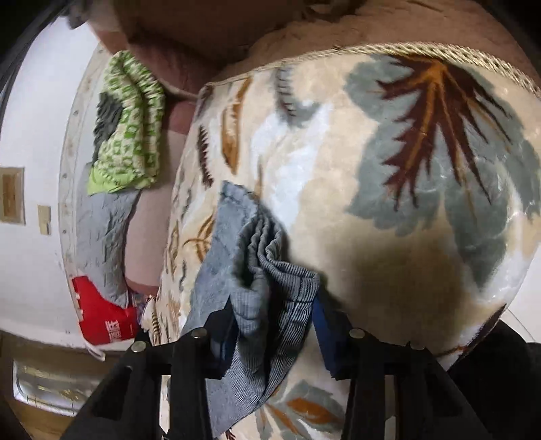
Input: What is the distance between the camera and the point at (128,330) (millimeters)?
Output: ~801 millimeters.
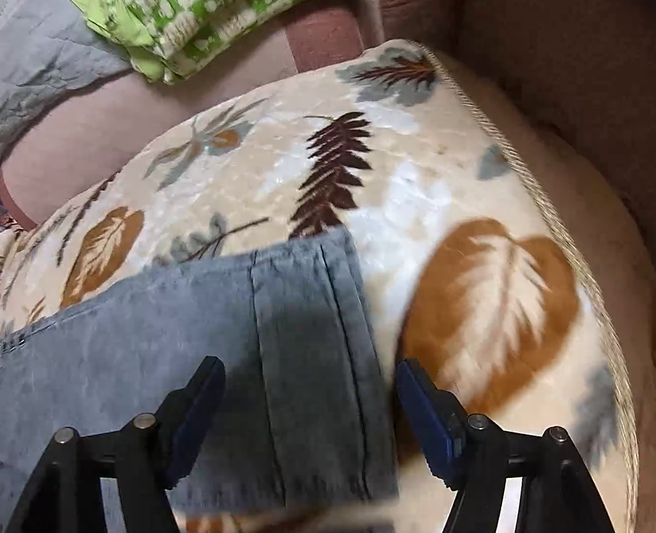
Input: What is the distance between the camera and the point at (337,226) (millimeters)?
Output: ~210 millimeters.
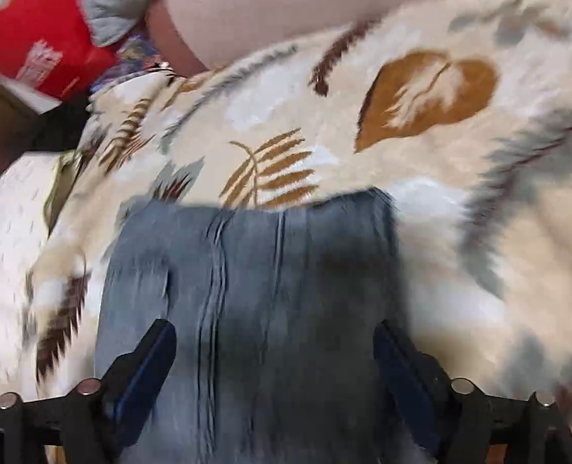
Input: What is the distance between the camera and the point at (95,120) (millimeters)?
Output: ~577 millimeters.
